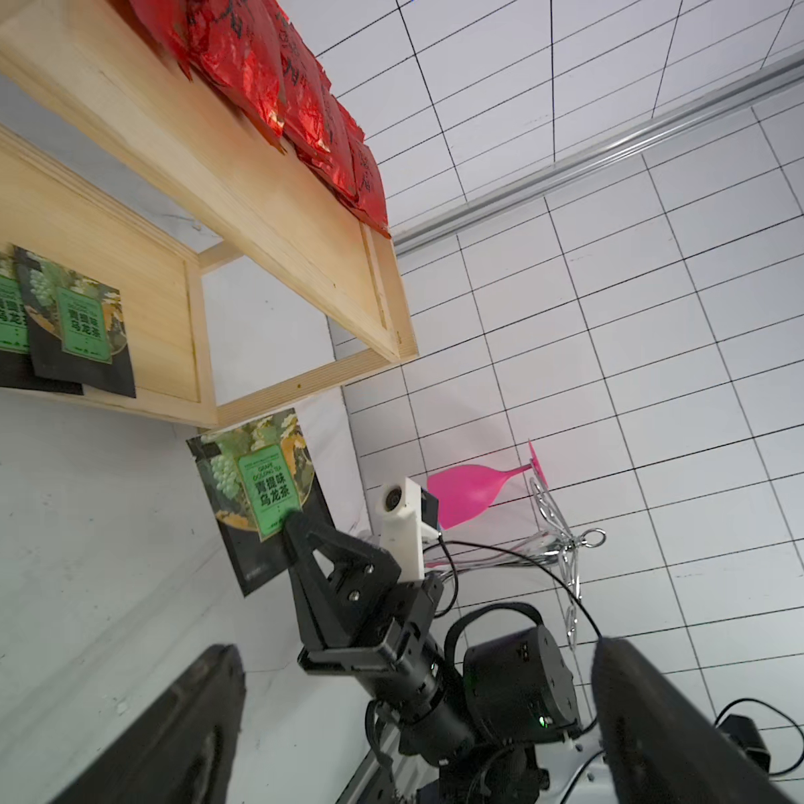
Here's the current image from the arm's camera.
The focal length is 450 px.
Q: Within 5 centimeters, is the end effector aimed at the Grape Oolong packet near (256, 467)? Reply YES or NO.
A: NO
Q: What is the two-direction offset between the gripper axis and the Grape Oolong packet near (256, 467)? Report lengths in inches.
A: The gripper should go 3.6 inches left and 2.7 inches down.
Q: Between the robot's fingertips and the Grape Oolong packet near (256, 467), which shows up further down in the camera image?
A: In the camera image, the robot's fingertips appear further down.
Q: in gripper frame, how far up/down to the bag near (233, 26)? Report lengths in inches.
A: The TCP, moving up or down in the gripper's frame to center on the bag near (233, 26), needs to go 5.4 inches up.
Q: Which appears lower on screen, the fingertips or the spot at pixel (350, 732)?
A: In the picture, the spot at pixel (350, 732) appears lower than the fingertips.
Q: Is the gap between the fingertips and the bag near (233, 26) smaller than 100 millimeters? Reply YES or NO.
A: NO
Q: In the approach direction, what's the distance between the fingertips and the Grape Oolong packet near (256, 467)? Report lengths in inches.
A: About 6.6 inches, forward only.
